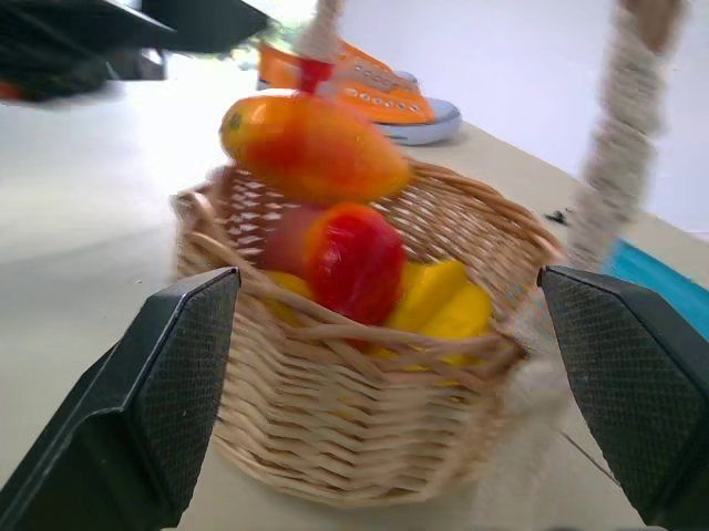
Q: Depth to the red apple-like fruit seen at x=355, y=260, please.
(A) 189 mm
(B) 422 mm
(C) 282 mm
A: (A) 189 mm
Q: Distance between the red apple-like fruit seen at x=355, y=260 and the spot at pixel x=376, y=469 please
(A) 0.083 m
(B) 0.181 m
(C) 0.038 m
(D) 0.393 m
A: (A) 0.083 m
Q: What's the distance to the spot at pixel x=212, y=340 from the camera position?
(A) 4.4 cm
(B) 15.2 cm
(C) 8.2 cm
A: (C) 8.2 cm
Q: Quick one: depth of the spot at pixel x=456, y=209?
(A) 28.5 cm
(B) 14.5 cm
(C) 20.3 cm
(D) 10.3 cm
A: (A) 28.5 cm
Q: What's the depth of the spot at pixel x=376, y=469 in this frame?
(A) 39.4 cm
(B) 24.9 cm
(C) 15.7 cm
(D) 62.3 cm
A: (C) 15.7 cm
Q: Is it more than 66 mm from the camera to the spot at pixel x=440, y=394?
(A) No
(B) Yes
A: (B) Yes
